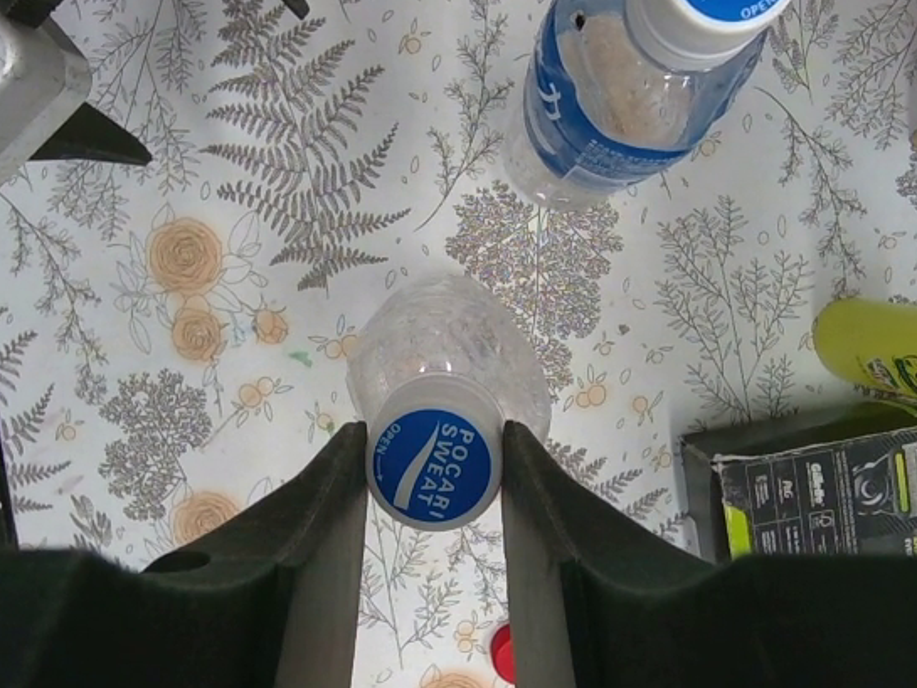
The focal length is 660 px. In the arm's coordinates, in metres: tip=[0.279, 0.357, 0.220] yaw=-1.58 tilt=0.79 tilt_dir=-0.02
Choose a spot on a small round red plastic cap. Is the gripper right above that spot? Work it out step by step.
Small round red plastic cap: at (500, 668)
Going straight down, the gripper lands at: (437, 437)
Error right in the image ≈ 0.035 m
Error up in the image ≈ -0.172 m
Image right, in the arm's axes = (cos(yaw), sin(yaw)) = (cos(-1.58), sin(-1.58)) = (-0.009, -1.000)
Image up, in the arm's axes = (-sin(yaw), cos(yaw)) = (1.000, -0.009)
Move = error right * image right + error up * image up = 0.035 * (-0.009, -1.000) + (-0.172) * (1.000, -0.009) = (-0.172, -0.033) m
New position = tip + move = (0.279, 0.357) + (-0.172, -0.033) = (0.107, 0.324) m
Distance to move = sqrt((-0.172)^2 + (-0.033)^2) = 0.175 m
Lined up (within 0.02 m)? 0.175 >= 0.02, so no
